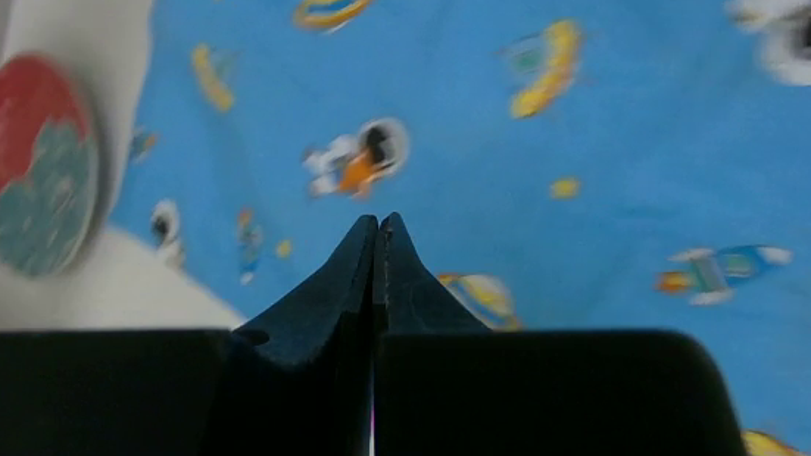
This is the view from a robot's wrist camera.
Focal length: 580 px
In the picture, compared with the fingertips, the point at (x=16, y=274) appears lower.
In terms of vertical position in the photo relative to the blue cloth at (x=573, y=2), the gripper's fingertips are further down.
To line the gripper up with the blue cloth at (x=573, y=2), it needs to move 9.8 centimetres to the right.
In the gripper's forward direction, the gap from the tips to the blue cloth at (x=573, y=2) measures 18.0 centimetres.
